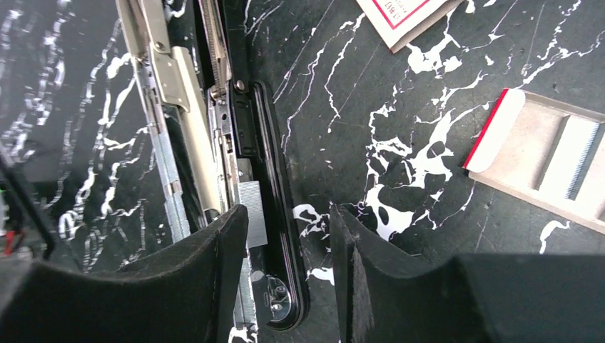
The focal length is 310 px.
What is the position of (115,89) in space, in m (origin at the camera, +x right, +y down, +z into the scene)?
(-0.163, -0.074, 0.266)

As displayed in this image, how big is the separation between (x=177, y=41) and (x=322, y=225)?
17.4 cm

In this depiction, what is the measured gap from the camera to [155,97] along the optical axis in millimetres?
207

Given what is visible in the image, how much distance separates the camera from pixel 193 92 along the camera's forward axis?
0.215 metres

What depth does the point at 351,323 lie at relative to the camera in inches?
3.51

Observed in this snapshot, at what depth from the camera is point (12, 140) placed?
360 mm

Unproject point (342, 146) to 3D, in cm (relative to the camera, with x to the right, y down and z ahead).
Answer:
(2.2, -1.6, 17.5)

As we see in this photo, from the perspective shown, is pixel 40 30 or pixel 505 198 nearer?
pixel 505 198

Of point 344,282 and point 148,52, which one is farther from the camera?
point 148,52

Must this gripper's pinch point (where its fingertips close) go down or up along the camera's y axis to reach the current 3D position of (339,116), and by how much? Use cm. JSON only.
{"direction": "up", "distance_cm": 5.0}

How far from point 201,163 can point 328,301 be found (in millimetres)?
120

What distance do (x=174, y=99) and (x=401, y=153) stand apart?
0.488ft

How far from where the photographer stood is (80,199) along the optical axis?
0.300 meters

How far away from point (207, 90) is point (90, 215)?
8.09 inches

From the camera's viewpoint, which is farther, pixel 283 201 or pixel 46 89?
pixel 46 89

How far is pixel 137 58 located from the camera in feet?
0.692

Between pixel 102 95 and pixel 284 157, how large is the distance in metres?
0.198

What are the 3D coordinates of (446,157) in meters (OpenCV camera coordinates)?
(0.070, -0.008, 0.151)

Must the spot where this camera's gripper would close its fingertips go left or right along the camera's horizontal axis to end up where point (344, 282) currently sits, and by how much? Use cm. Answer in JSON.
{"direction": "right", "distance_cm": 2.2}

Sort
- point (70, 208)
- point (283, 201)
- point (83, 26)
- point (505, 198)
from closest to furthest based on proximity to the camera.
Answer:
point (505, 198) → point (283, 201) → point (83, 26) → point (70, 208)

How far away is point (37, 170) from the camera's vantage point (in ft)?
1.107

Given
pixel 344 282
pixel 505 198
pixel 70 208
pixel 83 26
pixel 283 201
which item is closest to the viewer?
pixel 344 282

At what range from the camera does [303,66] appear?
0.184m

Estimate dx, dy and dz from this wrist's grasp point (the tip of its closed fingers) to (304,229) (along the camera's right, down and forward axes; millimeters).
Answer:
(9, 16, 39)

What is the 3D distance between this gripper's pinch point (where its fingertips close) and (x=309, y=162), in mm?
45

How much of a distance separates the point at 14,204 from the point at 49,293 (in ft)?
1.434

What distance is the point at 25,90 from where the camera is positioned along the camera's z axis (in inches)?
13.45
